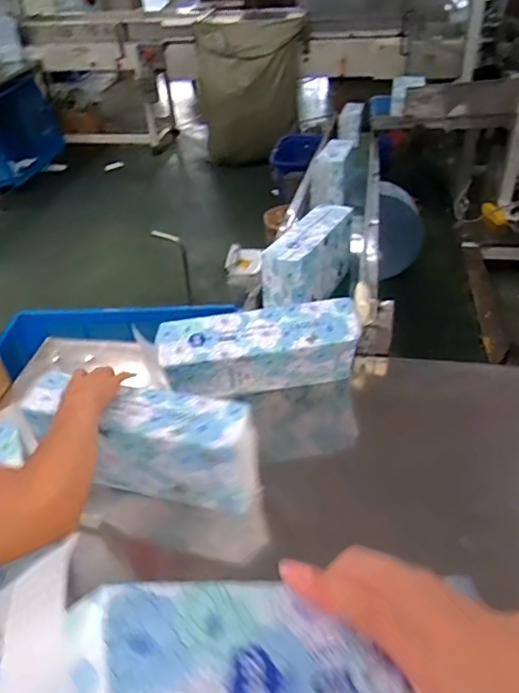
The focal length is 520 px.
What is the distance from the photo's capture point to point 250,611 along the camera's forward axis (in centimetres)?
24.1

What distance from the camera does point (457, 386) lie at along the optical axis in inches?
42.43

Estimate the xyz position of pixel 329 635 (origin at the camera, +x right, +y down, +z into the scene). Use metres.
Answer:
(0.036, 0.147, 0.265)

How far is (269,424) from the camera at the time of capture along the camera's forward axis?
1.012 meters

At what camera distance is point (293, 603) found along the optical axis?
0.267m

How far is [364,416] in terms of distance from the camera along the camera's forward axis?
1201 mm

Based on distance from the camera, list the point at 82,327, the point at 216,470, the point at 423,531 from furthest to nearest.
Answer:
the point at 82,327
the point at 423,531
the point at 216,470

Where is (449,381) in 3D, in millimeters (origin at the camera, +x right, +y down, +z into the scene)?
(394, 73, 1082)

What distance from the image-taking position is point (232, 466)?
0.742 metres

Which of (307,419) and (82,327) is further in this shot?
(82,327)

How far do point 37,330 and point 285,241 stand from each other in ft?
3.761

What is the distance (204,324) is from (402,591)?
26.23 inches

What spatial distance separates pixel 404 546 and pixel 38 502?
883 millimetres

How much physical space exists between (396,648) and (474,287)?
2352 mm

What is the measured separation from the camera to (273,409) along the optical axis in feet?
3.304

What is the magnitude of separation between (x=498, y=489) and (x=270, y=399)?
0.522 metres

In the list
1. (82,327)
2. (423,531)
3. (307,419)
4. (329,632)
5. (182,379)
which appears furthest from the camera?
(82,327)

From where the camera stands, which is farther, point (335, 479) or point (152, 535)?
point (335, 479)

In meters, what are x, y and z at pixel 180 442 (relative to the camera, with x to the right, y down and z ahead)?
(-0.111, 0.135, 0.732)

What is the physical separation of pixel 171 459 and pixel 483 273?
233.3 cm

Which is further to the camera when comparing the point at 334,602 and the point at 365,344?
the point at 365,344

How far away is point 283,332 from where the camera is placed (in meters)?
0.905

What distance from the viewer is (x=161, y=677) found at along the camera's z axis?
0.636ft
